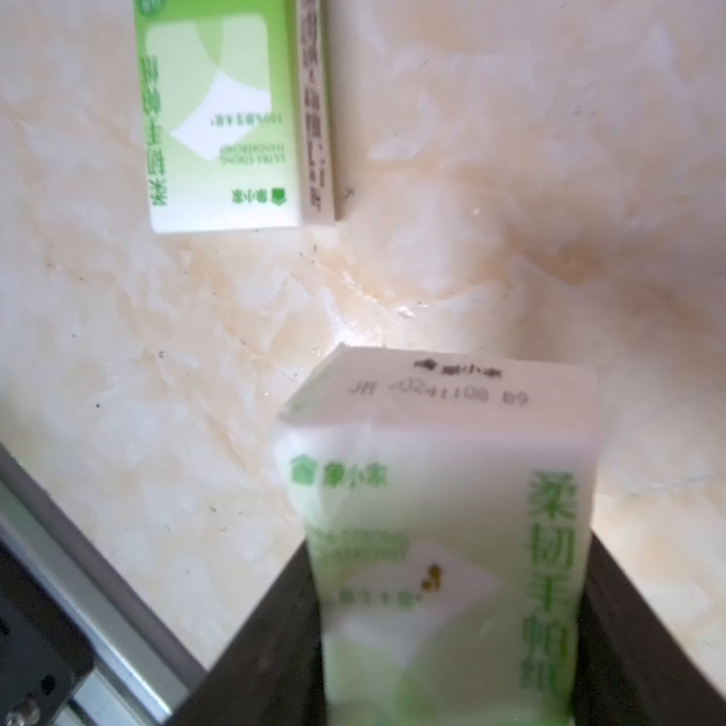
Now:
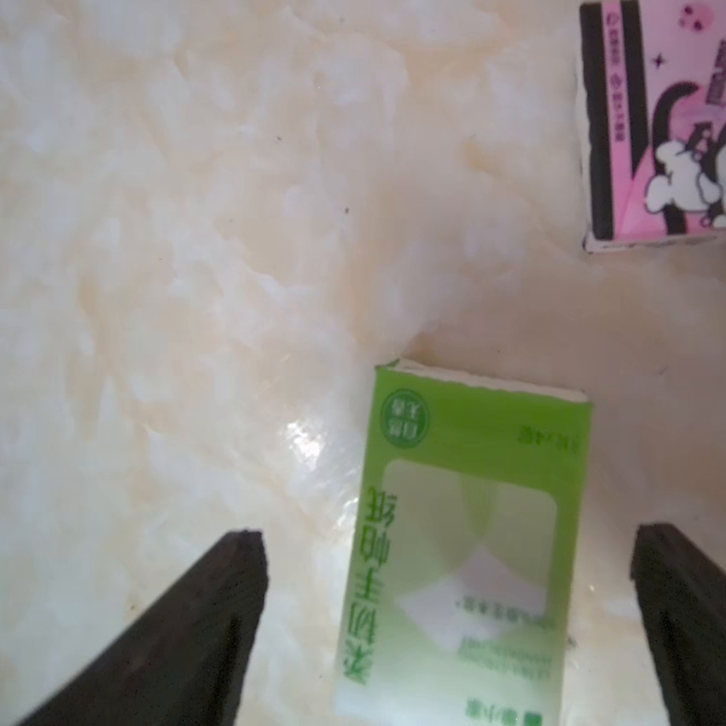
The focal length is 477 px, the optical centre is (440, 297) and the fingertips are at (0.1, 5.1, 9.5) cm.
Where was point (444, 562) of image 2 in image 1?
[197, 94]
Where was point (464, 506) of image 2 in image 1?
[202, 45]
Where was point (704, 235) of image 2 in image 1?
out of view
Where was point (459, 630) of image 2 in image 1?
[216, 142]
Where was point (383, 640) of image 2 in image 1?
[170, 168]
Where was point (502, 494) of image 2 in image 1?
[226, 26]
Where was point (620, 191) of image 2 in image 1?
out of view
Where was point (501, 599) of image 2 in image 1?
[240, 109]
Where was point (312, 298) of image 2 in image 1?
out of view
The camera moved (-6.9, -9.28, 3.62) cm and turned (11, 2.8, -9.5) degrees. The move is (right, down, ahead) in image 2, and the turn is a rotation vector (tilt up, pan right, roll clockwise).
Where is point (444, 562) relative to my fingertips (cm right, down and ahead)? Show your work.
Match in image 1: (197, 94)
Lens distortion: small
Corrected for the turn = (197, 94) rotated by (-11, -2.8, 9.5) degrees = (213, 155)
Shift in y = 155 - 562 = -407 px
Pixels from centre = 155 - 297 = -142 px
Depth = (focal length * move down - pixels from centre * move ahead) / shift = (477 * (-9.28) - (-142) * 3.62) / (-407) = (-4426.56 - (-514.04)) / (-407) = -3912.52 / (-407) = 9.6 cm
Right of the camera ~ 0.1 cm
Down from the camera ~ 5.0 cm
Offset = (right, down, depth) - fingertips = (0.1, 5.0, 9.6) - (0.1, 5.1, 9.5) = (0.0, -0.1, 0.1) cm
Is that point where the fingertips would close? yes
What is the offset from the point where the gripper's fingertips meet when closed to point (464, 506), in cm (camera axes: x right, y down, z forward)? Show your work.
Match in image 1: (202, 45)
Lens distortion: small
Corrected for the turn = (202, 45) rotated by (-11, -2.8, 9.5) degrees = (229, 114)
Shift in y = 114 - 506 = -392 px
Pixels from centre = 114 - 297 = -183 px
Depth = (focal length * move down - pixels from centre * move ahead) / shift = (477 * (-9.28) - (-183) * 3.62) / (-392) = (-4426.56 - (-662.46)) / (-392) = -3764.1 / (-392) = 9.6 cm
Right of the camera ~ 0.5 cm
Down from the camera ~ 3.9 cm
Offset = (right, down, depth) - fingertips = (0.5, 3.9, 9.6) - (0.1, 5.1, 9.5) = (0.4, -1.2, 0.1) cm
Is that point where the fingertips would close? maybe
